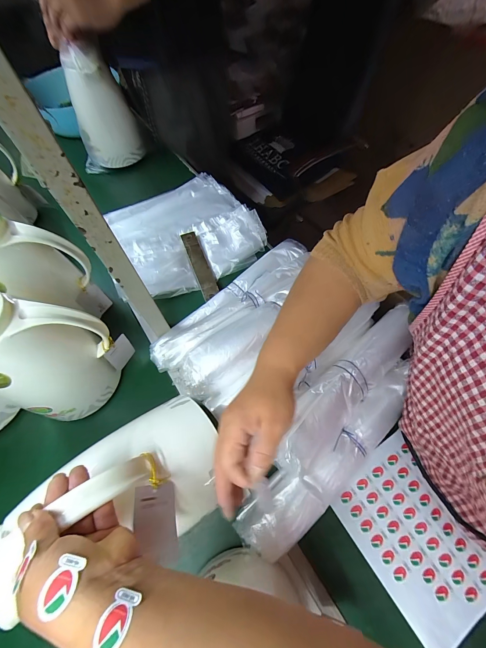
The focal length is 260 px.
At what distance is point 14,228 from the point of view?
0.416 meters

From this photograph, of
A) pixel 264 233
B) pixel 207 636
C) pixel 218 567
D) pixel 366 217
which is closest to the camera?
pixel 207 636

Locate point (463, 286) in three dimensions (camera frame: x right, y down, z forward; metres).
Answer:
(0.181, -0.031, 0.215)

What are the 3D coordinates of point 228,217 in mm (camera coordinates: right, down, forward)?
(-39, -278, 692)

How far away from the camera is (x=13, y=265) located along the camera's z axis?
439 mm

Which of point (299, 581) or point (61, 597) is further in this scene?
point (299, 581)

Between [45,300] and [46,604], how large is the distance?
18.18 inches

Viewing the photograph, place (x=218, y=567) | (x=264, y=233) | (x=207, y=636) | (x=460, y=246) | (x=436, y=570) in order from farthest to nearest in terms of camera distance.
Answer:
(x=264, y=233) → (x=436, y=570) → (x=218, y=567) → (x=460, y=246) → (x=207, y=636)

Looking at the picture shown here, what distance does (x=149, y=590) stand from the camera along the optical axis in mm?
175

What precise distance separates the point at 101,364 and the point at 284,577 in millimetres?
423

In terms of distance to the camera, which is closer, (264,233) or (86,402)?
(86,402)

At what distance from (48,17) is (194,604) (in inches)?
39.17

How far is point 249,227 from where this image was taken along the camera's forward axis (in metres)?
0.660

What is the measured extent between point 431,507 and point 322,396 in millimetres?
239

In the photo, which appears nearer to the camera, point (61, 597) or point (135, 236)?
point (61, 597)

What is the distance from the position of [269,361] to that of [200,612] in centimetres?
19.6

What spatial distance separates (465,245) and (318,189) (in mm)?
1110

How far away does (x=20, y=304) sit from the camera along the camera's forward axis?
0.343m

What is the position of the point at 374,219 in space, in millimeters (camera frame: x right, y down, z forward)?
(140, -111, 281)

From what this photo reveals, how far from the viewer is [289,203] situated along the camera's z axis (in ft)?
3.841

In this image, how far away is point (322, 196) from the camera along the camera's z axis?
1.161 m

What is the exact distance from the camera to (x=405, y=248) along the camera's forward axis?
9.60 inches

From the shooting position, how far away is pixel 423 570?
0.375 m
